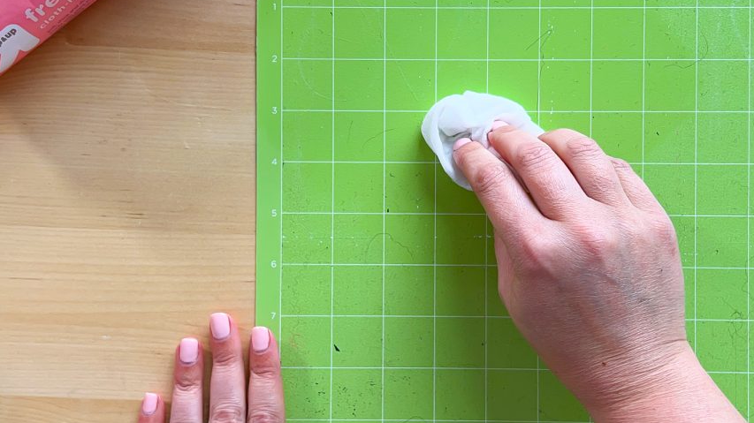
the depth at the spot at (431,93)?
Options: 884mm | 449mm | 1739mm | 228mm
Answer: 449mm
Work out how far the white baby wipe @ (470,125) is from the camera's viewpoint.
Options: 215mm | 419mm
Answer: 419mm
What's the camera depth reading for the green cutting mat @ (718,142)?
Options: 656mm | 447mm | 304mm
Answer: 447mm
